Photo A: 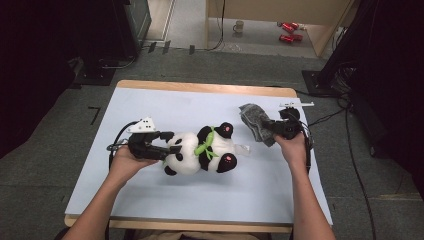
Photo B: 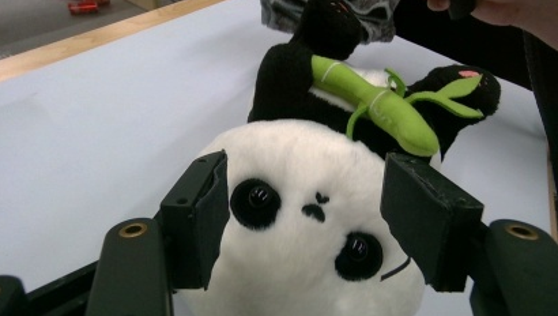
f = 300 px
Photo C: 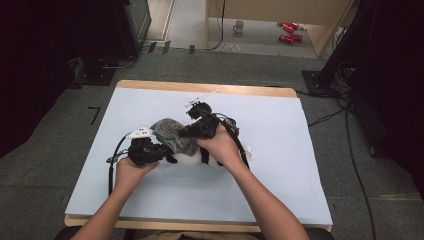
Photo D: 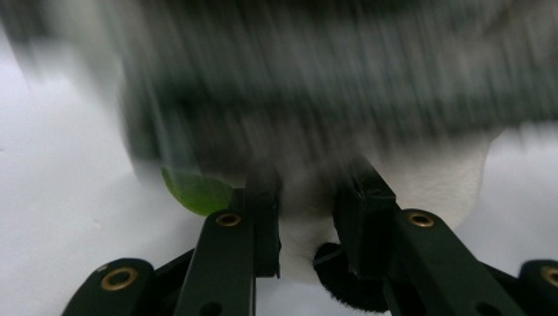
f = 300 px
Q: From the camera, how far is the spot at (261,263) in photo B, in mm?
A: 137 millimeters
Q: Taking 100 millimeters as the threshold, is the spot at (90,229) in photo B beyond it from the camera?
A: Yep
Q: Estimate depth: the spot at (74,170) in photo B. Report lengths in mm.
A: 230 millimeters
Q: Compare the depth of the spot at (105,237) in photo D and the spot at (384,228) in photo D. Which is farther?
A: The spot at (105,237) in photo D
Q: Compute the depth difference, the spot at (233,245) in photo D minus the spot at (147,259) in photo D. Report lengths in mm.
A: -74 millimeters
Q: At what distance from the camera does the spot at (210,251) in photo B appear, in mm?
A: 77 millimeters
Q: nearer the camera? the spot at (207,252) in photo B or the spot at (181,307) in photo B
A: The spot at (207,252) in photo B
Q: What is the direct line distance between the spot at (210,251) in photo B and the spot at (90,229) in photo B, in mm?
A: 171 millimeters
